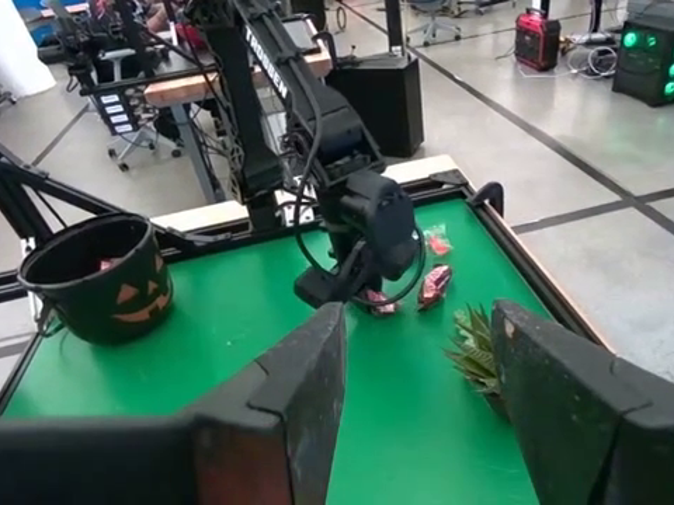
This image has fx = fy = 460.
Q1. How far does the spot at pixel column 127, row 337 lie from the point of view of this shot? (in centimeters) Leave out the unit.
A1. 66.6

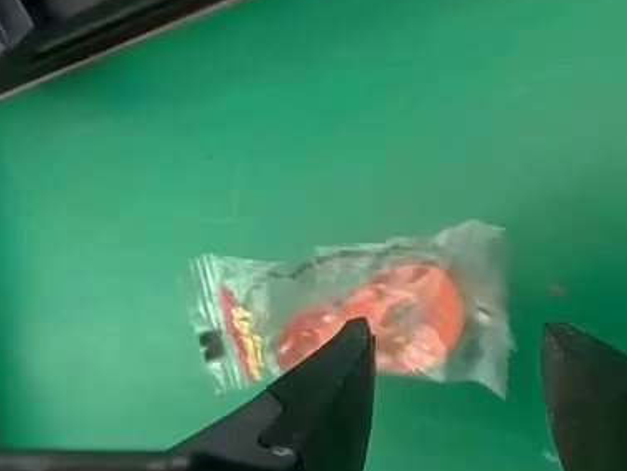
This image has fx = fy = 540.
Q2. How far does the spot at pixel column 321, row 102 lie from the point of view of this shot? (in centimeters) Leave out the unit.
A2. 13.7

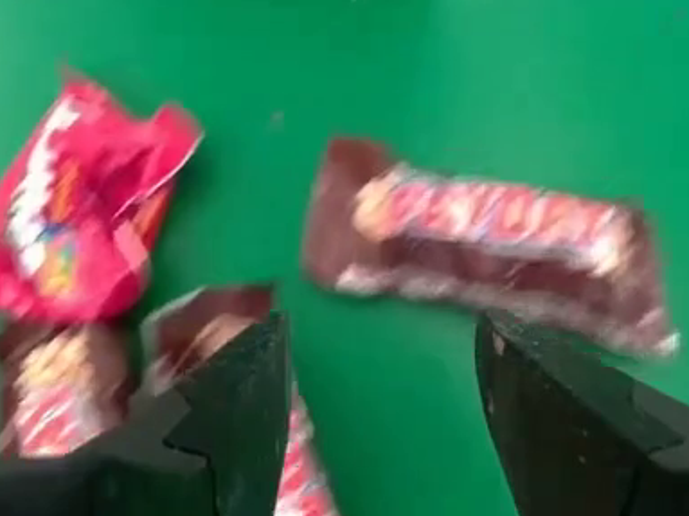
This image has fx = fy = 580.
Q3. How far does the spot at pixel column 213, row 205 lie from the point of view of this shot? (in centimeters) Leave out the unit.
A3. 17.7

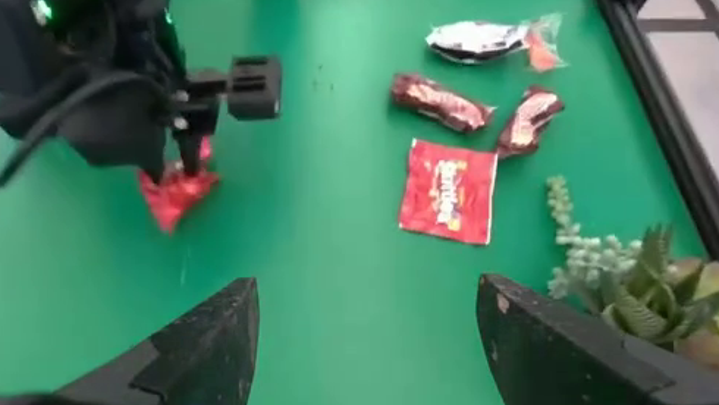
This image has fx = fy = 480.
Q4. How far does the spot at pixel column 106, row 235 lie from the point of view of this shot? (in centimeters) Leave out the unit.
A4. 36.0

